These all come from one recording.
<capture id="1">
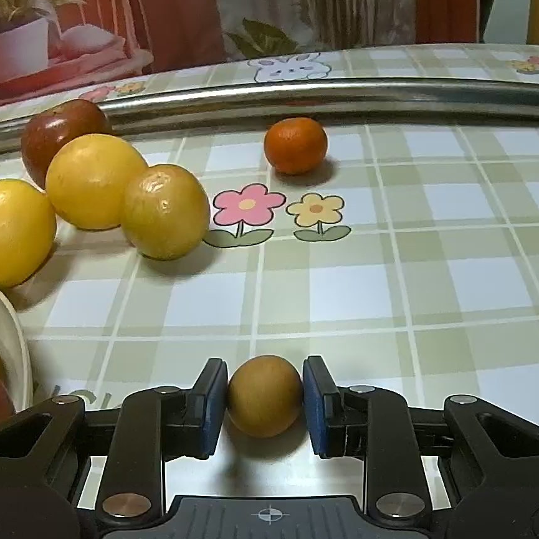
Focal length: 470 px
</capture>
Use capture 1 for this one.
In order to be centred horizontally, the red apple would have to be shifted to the right.
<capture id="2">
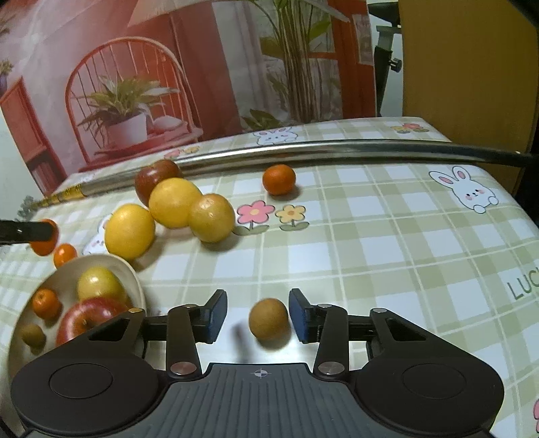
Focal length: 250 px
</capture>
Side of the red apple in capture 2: left.
